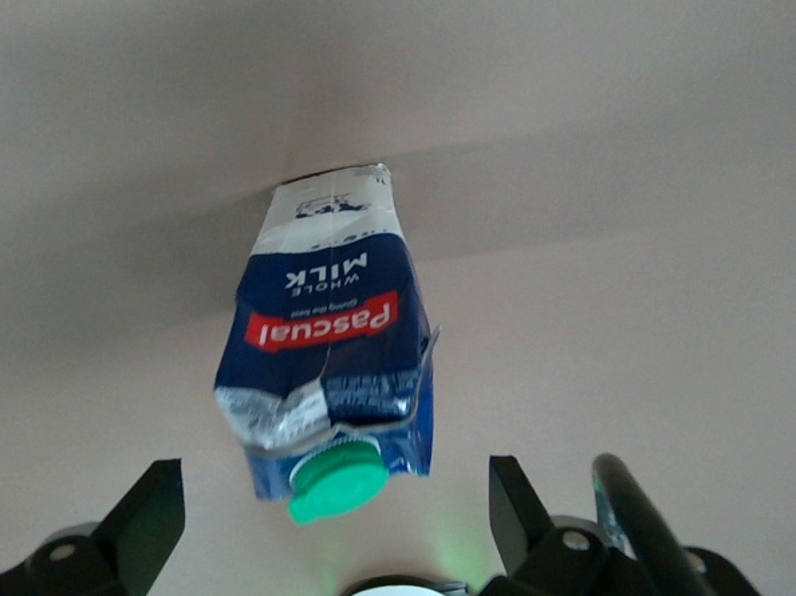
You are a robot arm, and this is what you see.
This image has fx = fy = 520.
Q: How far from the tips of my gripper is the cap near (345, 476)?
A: 5 mm, roughly.
